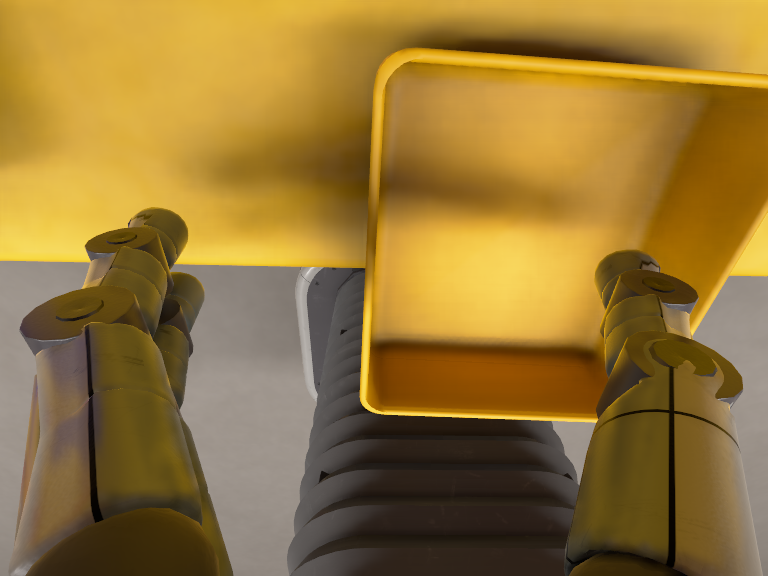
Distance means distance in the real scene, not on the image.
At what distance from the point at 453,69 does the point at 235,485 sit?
173.9cm

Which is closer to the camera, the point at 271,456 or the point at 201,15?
the point at 201,15

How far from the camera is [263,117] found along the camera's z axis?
0.462 feet

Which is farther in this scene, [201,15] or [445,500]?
[445,500]

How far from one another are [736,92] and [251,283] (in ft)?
3.37

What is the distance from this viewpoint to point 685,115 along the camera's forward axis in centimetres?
13.8

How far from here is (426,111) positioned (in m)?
0.14

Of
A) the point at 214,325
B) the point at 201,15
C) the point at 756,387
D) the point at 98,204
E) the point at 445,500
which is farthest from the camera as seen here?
the point at 756,387

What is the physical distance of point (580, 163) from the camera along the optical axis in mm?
147

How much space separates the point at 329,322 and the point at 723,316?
1.14 meters

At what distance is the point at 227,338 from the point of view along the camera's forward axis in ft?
3.71

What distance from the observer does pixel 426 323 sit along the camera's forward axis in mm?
186

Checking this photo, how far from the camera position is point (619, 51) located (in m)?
0.13

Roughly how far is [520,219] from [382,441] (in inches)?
11.72

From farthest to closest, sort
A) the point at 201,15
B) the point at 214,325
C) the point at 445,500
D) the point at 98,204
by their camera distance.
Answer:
the point at 214,325
the point at 445,500
the point at 98,204
the point at 201,15

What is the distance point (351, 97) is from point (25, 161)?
5.09 inches

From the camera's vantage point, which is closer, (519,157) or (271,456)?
(519,157)

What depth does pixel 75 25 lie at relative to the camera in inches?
4.95

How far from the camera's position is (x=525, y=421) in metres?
0.42

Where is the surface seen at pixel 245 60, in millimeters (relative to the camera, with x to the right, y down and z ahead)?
(-48, -78, 131)

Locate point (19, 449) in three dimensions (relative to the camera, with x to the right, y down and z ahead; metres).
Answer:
(-1.324, 0.587, 1.387)

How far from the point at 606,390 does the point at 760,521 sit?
2.48 meters

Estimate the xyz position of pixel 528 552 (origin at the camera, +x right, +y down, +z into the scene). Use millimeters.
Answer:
(114, 208, 301)
